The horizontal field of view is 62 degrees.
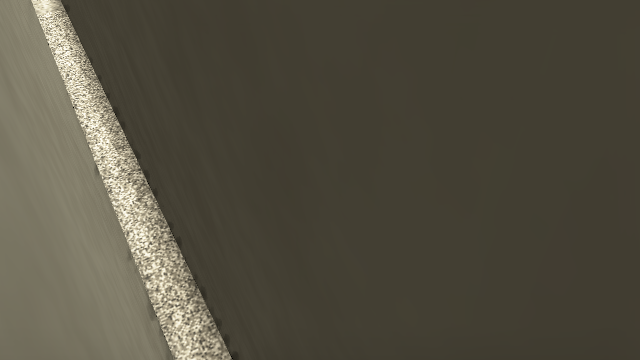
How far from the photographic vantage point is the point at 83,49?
2318 mm

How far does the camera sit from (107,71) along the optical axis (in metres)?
1.41

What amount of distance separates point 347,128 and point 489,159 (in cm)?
7.4

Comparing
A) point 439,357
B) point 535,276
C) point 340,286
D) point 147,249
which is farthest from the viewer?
point 147,249

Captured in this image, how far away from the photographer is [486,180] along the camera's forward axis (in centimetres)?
13.3

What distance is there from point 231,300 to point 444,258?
2.235 ft

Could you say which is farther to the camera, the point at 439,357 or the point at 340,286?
the point at 340,286

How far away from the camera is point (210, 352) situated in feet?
4.41

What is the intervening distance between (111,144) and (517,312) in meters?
1.93

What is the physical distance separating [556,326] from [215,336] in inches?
52.66

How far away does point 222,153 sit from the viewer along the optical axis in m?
0.43

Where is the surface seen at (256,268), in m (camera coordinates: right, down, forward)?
(-0.059, 0.082, 0.492)

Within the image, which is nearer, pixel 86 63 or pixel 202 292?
pixel 202 292

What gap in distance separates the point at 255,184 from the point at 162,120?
394 millimetres

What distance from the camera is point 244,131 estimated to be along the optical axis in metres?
0.33

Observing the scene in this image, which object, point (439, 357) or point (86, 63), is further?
point (86, 63)

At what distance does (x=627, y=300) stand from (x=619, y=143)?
0.03m

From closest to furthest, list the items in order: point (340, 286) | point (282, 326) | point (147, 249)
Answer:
1. point (340, 286)
2. point (282, 326)
3. point (147, 249)

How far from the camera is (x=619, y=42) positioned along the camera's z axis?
0.09 m

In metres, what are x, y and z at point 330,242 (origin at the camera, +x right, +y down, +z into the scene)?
(0.005, 0.031, 0.264)

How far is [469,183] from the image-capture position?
140 millimetres

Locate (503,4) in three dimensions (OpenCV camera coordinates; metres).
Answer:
(0.037, -0.035, 0.106)

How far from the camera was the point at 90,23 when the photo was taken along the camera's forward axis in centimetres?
127.6
